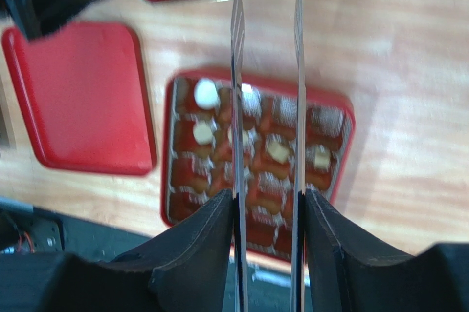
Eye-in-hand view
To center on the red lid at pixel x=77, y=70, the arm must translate left.
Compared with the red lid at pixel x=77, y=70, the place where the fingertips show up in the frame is lower.
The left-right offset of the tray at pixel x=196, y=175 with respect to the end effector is 3 inches to the left.
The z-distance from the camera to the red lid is 15 inches.
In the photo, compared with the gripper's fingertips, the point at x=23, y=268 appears lower.
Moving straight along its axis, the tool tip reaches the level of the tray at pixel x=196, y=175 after 5 inches.
